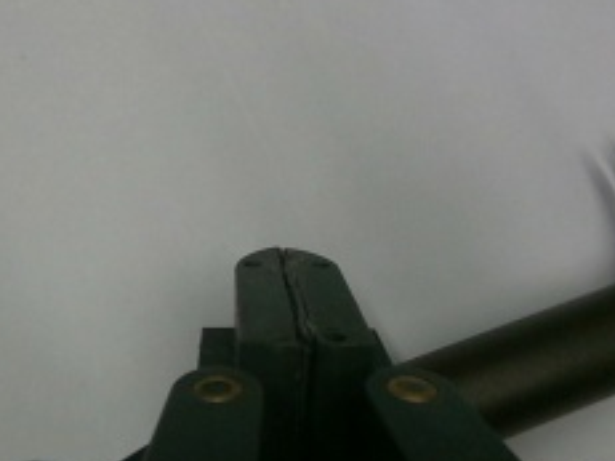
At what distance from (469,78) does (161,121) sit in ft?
0.233

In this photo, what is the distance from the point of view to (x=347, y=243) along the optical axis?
125mm

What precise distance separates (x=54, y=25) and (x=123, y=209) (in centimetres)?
4.9

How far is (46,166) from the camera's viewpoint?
123mm

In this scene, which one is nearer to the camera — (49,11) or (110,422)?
(110,422)

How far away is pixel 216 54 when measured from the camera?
135 millimetres

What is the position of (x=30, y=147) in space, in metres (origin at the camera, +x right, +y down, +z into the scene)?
(-0.062, -0.019, 0.123)

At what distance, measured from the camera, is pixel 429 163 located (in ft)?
0.434

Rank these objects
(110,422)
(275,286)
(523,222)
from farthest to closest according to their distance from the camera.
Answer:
(523,222), (110,422), (275,286)

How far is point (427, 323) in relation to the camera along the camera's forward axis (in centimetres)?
12.2

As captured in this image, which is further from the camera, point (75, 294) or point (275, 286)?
point (75, 294)

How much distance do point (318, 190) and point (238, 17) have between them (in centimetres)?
4.7

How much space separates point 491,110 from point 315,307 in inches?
3.07

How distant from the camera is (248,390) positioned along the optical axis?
68 millimetres

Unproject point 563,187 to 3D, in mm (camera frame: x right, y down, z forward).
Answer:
(55, -9, 134)

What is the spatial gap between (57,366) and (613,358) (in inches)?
3.94

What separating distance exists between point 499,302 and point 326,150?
49 millimetres

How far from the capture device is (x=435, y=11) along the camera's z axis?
5.66 inches

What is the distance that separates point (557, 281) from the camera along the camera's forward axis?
0.128 meters

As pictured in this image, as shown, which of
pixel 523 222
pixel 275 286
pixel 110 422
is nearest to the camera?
pixel 275 286

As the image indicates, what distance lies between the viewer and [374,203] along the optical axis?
128mm

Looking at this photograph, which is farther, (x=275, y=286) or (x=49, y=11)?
(x=49, y=11)

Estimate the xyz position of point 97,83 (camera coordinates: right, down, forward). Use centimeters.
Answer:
(-4.8, -3.4, 13.0)
